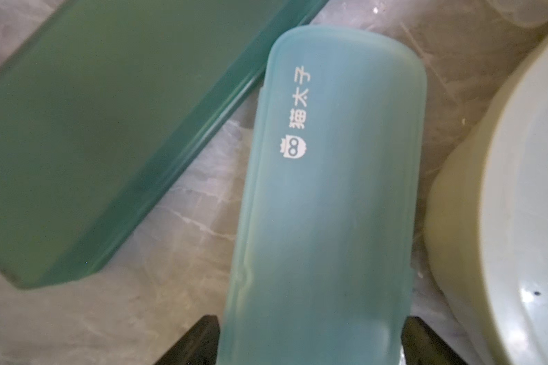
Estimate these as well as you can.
1. If the green case near (115, 94) were slid to the blue case near (337, 158), which way would it move in the image, down or up?
down
2. To place the blue case near (337, 158) at the green case near (115, 94), which direction across the image would it travel, left or right?
left
